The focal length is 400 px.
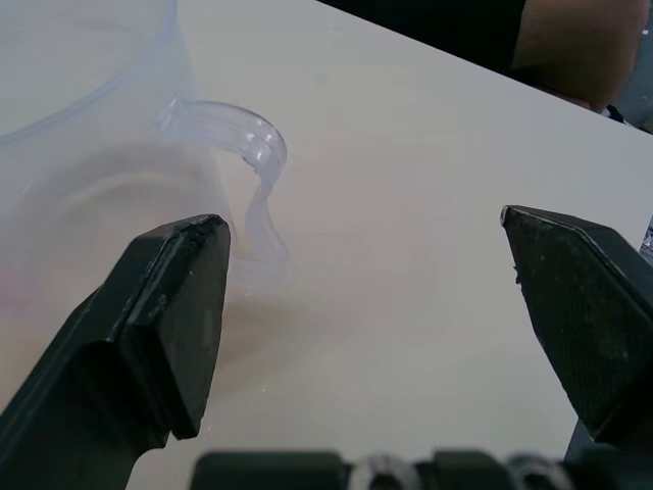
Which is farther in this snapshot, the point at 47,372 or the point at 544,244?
the point at 544,244

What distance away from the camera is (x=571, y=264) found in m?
0.071

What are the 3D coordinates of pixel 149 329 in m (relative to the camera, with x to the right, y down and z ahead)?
(-0.025, 0.012, 0.056)

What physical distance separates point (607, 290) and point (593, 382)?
16mm

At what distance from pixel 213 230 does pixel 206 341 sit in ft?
0.079

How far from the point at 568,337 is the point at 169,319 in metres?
0.069

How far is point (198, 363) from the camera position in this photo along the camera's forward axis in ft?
0.229

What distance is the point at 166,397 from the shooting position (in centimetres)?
6.2

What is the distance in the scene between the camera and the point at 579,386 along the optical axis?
6.9 centimetres

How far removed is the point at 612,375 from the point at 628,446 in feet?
0.036

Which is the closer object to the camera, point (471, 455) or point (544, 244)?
point (471, 455)

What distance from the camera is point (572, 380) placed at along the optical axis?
7.1 cm

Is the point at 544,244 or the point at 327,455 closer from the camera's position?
the point at 327,455

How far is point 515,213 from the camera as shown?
0.311ft

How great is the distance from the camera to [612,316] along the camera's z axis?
0.199ft

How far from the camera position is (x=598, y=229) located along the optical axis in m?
0.072

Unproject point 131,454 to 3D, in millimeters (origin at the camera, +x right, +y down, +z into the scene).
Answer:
(-31, 33, 62)

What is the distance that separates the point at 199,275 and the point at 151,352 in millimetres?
18

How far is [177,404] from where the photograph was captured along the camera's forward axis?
6.4cm

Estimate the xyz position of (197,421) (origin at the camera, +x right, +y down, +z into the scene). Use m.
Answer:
(-0.022, 0.031, 0.069)

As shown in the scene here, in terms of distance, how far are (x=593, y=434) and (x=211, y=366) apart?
6.8 cm
